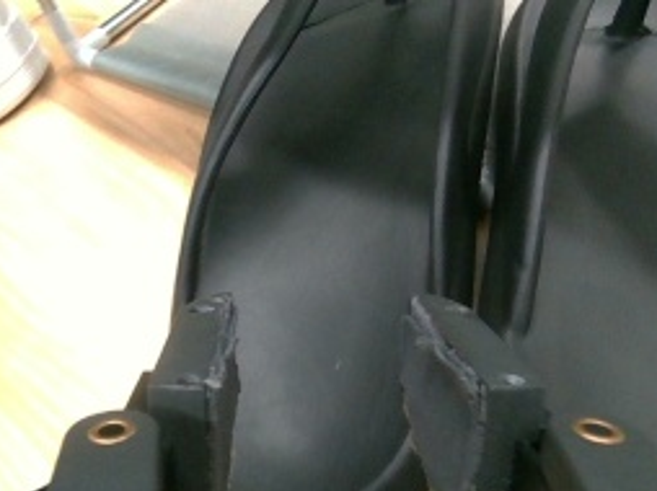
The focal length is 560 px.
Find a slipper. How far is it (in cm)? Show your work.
Position in the image: (334, 205)
Opposite edges: (182, 257), (471, 286)
Size in pixels = sqrt((471 - 182)**2 + (286 - 257)**2) = 290 px
True size ~ 9.4 cm
Depth = focal length * true size / size in pixels = 560 * 9.4 / 290 = 18.2 cm
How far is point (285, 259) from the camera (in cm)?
18.8
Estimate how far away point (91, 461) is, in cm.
6.4
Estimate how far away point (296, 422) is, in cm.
15.3
